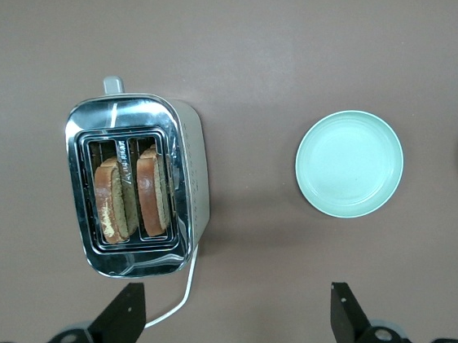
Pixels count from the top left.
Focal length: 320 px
### how far is the hand from the bread slice @ column 151, row 182 at the finger tips
0.246 meters.

### Am I to the right of the silver toaster @ column 118, row 125, meaning I should slide left? Reply YES or NO.
YES.

### How far up or down in the gripper frame must the TCP shift to be aligned with the silver toaster @ column 118, row 125?
0.098 meters up.

